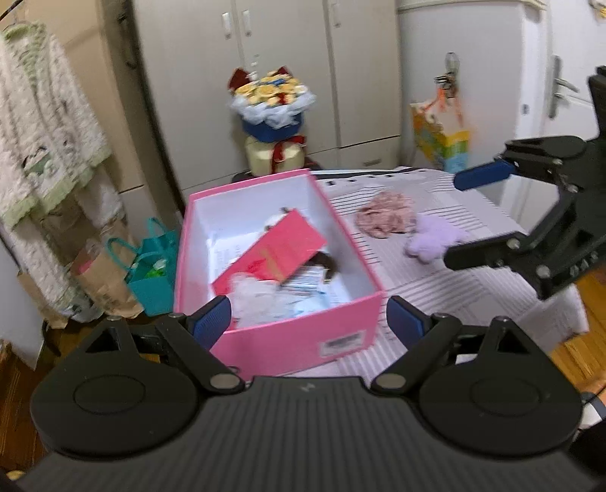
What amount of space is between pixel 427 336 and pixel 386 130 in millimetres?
1335

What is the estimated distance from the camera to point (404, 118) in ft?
4.047

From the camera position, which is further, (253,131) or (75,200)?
(75,200)

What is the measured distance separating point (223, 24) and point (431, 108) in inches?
32.05

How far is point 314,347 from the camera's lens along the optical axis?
10.97 inches

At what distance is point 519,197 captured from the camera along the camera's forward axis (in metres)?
0.800

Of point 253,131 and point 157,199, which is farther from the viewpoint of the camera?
point 157,199

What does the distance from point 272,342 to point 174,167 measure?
96.5 cm

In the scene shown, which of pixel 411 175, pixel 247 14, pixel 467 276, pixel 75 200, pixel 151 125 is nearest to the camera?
pixel 467 276

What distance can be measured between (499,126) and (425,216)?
570 millimetres

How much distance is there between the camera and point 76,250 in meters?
1.056

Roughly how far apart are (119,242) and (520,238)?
121.2 cm

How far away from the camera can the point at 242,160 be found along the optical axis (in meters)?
1.100

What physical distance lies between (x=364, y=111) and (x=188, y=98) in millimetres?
747

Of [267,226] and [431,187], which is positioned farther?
[431,187]

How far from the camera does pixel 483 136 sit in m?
0.789

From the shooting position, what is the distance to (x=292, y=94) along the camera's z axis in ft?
2.583

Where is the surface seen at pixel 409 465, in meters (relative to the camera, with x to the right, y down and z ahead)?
(0.017, 0.038, 0.032)

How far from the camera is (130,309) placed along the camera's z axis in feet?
3.153

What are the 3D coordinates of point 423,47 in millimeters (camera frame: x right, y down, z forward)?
(494, -783, 925)

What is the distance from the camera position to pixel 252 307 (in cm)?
31.0

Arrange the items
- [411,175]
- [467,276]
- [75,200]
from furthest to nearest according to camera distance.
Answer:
1. [75,200]
2. [411,175]
3. [467,276]

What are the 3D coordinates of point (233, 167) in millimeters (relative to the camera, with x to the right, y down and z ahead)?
(-292, -269, 1102)
